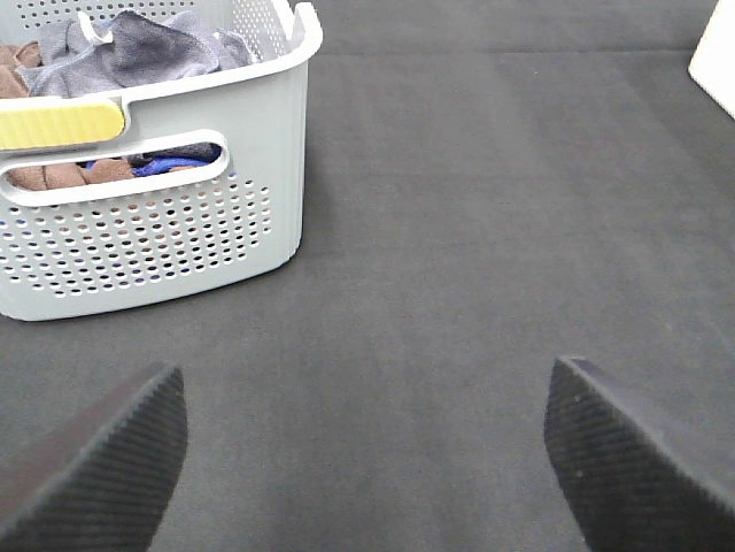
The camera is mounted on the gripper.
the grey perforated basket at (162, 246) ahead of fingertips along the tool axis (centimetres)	25.9
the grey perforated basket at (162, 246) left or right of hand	left
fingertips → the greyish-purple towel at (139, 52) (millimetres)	439
